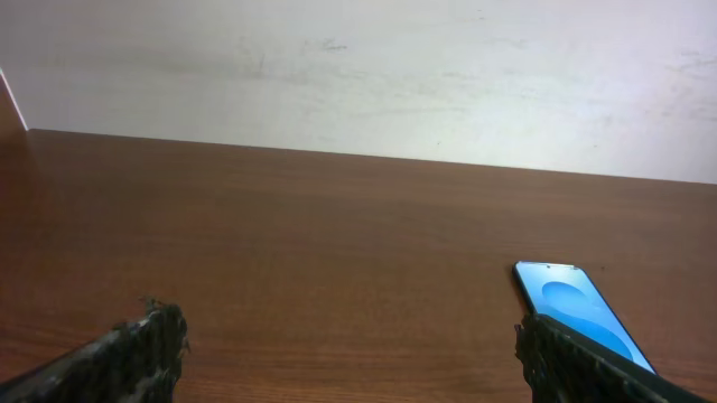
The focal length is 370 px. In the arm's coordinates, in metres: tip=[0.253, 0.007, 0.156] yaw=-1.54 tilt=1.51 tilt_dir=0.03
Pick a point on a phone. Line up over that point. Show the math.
Phone: at (561, 294)
Going straight down, the gripper lands: below the picture
Offset right in the picture ≈ 0.208 m
Offset up in the picture ≈ 0.196 m
Picture right, in the arm's axes = (cos(yaw), sin(yaw)) = (cos(-1.54), sin(-1.54)) = (0.031, -1.000)
Picture up, in the arm's axes = (-sin(yaw), cos(yaw)) = (1.000, 0.031)
Move = offset right * picture right + offset up * picture up = 0.208 * (0.031, -1.000) + 0.196 * (1.000, 0.031) = (0.202, -0.202) m
Target = tip + move = (0.253, 0.007) + (0.202, -0.202) = (0.455, -0.195) m
Length of the move = sqrt(0.202^2 + (-0.202)^2) = 0.286 m
Lined up before moving (within 0.02 m)? 0.286 >= 0.02, so no
